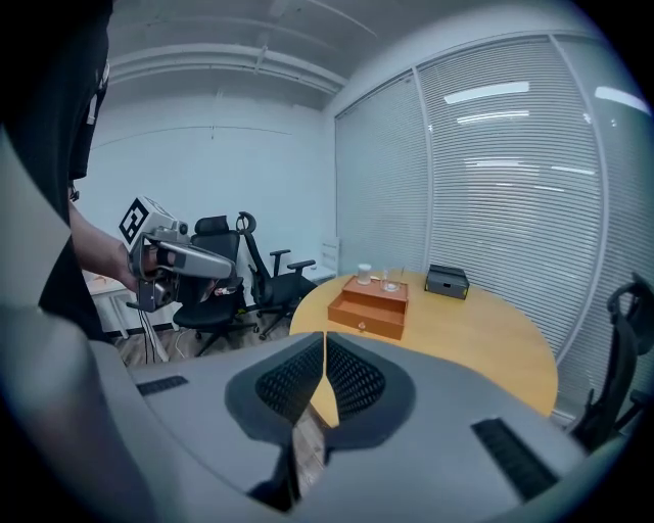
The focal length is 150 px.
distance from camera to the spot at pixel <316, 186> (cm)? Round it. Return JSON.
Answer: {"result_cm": 183}
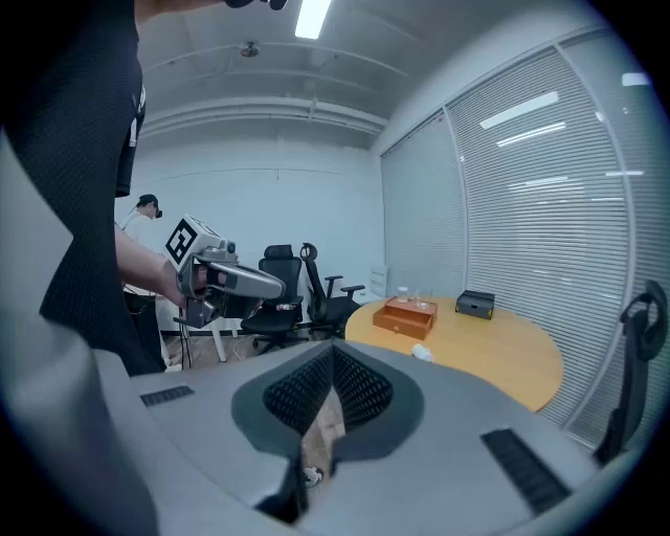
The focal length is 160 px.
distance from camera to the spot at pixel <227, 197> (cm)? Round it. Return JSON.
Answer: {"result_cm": 162}
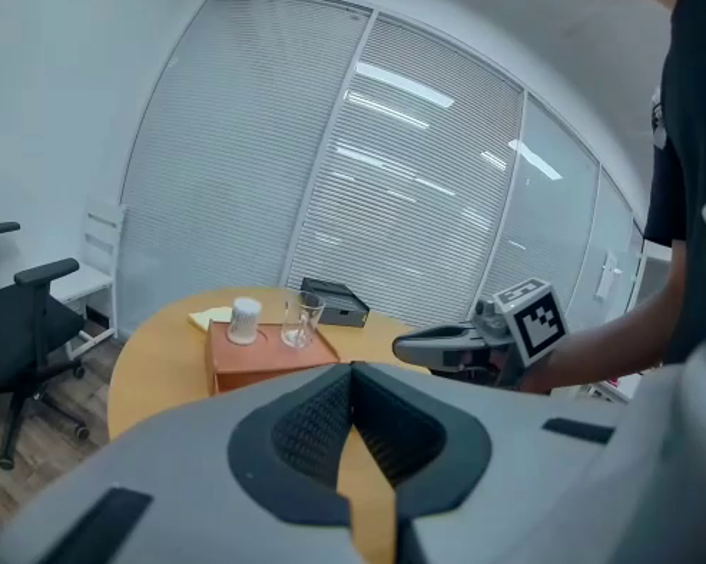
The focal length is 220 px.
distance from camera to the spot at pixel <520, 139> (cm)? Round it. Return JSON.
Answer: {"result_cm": 99}
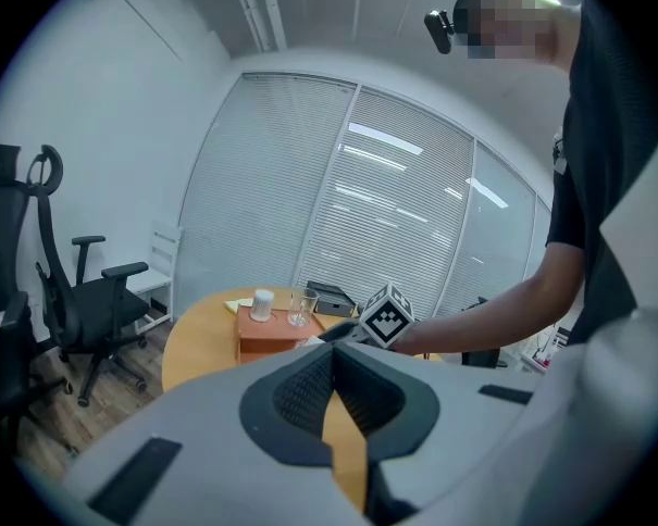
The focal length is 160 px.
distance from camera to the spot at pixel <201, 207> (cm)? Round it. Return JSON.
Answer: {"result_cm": 102}
